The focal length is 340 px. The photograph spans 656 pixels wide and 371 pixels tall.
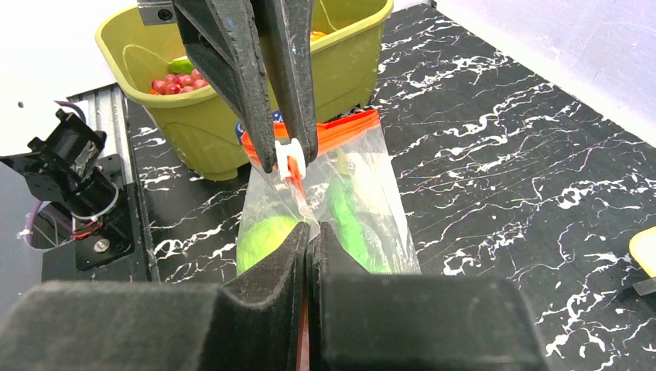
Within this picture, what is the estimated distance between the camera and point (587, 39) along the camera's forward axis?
54.2cm

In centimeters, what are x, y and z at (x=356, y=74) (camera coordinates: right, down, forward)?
(4.1, -16.9, 49.4)

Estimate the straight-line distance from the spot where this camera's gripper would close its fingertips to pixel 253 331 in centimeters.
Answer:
9.9

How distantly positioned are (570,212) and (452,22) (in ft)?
1.674

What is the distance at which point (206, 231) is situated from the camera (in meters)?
0.447

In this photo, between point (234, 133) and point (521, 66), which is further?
point (521, 66)

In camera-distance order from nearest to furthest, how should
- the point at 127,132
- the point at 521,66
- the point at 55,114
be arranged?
the point at 55,114 → the point at 127,132 → the point at 521,66

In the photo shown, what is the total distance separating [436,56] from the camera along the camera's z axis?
66.1cm

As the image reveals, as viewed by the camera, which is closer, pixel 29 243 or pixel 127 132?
pixel 29 243

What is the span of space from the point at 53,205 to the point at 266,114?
1.748 feet

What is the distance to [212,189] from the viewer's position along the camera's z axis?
0.490 m

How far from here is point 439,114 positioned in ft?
1.831

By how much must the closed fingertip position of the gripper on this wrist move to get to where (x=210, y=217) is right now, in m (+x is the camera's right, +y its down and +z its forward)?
(-0.154, 0.022, 0.311)

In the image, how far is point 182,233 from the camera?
0.447 metres

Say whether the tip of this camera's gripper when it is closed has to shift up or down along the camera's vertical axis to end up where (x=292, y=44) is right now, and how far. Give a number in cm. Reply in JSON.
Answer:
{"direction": "up", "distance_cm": 6.6}

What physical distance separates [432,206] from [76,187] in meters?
0.446

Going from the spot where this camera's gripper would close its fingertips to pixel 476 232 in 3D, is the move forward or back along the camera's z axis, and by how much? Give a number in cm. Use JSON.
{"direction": "forward", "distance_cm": 27.2}

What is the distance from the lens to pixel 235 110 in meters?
0.138

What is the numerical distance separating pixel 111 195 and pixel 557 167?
2.060 feet

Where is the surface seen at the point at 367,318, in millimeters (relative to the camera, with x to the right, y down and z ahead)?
(4, 12, 32)

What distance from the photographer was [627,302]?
35.8 cm

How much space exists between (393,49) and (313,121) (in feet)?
2.086

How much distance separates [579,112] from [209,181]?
23.58 inches

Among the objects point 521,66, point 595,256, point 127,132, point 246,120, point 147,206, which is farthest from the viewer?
point 521,66

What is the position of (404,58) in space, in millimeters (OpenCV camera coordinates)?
(150, -259, 663)

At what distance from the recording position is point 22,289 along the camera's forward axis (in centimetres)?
41.4

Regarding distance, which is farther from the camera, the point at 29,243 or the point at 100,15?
the point at 100,15
